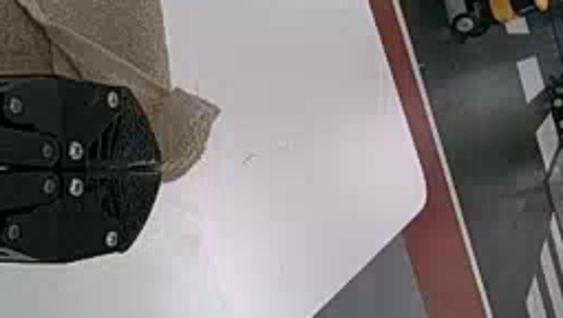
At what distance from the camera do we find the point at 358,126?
1.706ft

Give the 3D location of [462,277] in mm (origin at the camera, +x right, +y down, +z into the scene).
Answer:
(1125, 734, 2876)

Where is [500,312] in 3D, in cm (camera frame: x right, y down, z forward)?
(157.5, 110.6, 330.4)

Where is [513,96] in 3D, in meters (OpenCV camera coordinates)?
(2.703, -0.733, 5.375)

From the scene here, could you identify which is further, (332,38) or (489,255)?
(489,255)

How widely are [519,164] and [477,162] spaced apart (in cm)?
149.0

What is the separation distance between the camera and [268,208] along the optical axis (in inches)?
15.01

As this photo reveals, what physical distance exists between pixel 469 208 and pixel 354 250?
3113 millimetres

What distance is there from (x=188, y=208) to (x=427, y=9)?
3612 mm

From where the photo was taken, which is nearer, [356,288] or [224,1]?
[224,1]

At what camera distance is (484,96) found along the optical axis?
14.252ft

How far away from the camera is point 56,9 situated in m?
0.269

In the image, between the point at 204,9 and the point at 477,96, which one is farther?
the point at 477,96

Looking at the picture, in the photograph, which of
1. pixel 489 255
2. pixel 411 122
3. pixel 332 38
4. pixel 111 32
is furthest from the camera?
pixel 489 255

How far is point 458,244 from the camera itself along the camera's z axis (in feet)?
9.641

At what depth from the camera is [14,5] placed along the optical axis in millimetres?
258

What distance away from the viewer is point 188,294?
30.9 cm

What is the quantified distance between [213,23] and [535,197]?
554.2 cm

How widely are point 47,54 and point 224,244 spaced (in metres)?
0.161

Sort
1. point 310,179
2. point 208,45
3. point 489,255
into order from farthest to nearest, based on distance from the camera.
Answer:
1. point 489,255
2. point 310,179
3. point 208,45

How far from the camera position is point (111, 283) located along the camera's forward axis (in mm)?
273

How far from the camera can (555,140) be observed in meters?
7.191

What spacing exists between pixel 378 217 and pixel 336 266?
9.9 centimetres
